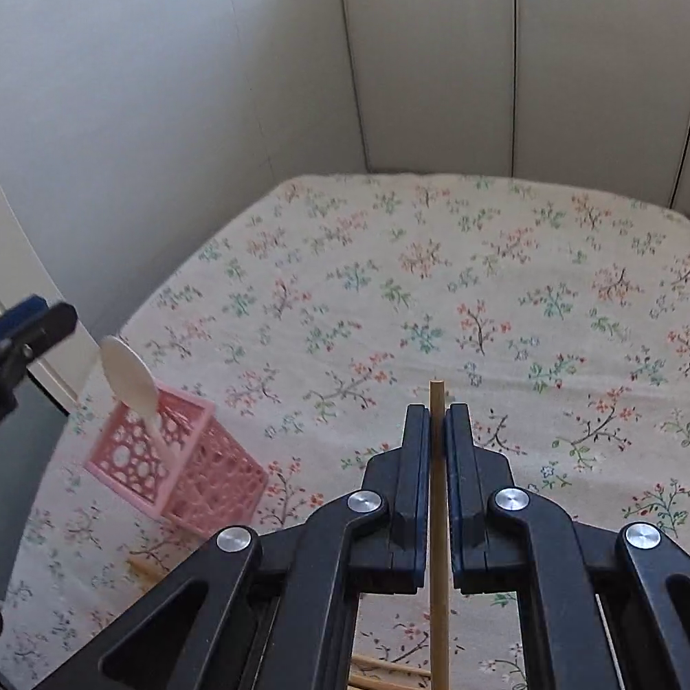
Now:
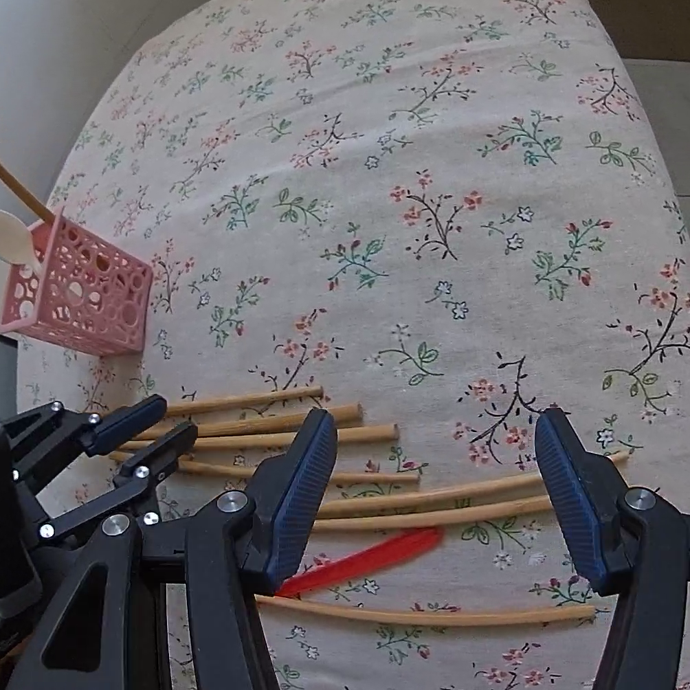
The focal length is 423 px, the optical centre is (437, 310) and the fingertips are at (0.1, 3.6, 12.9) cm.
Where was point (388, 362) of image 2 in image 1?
[500, 670]
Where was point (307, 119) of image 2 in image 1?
[472, 405]
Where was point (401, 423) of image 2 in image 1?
out of view
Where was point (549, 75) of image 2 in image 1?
out of view
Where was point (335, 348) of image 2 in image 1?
[456, 645]
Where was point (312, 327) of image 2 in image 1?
[439, 622]
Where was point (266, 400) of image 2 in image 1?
[372, 664]
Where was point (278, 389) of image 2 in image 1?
[388, 659]
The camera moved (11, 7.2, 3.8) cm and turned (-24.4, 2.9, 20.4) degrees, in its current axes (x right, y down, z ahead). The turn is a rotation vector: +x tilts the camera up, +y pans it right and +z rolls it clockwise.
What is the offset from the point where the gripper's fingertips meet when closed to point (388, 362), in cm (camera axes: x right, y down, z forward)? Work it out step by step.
Match in image 1: (500, 670)
Lens distortion: too large to triangulate
Depth by eye ≈ 22.0 cm
Right of the camera = (x − centre x) × depth ÷ focal length = (388 − 437) × 22.0 ÷ 423 = -2.5 cm
Down from the camera = (y − centre y) × depth ÷ focal length = (362 − 310) × 22.0 ÷ 423 = 2.7 cm
Offset = (right, down, depth) − fingertips = (-2.5, 2.7, 22.0) − (0.1, 3.6, 12.9) = (-2.6, -0.9, 9.1) cm
Between the fingers? no
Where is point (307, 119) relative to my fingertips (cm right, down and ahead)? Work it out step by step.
Match in image 1: (472, 405)
Lens distortion: too large to triangulate
Depth by eye ≈ 28.9 cm
Right of the camera ≈ -10.0 cm
Down from the camera ≈ -14.6 cm
Offset = (right, down, depth) − fingertips = (-10.0, -14.6, 28.9) − (0.1, 3.6, 12.9) = (-10.1, -18.2, 16.0) cm
Between the fingers? no
